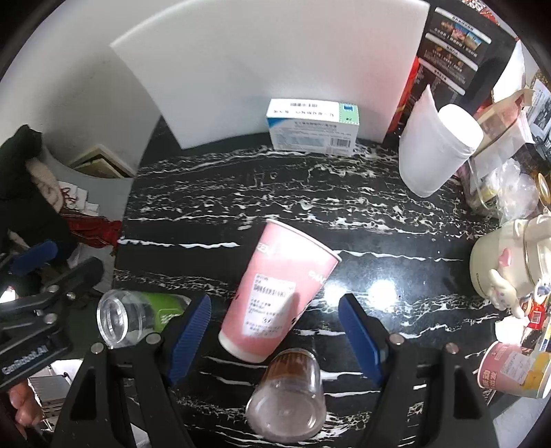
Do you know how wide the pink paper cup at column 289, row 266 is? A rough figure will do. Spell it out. Sixty-seven millimetres.
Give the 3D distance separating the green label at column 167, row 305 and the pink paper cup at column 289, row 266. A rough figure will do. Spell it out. One hundred thirty-nine millimetres.
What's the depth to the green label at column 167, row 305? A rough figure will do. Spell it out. Two hundred one millimetres.
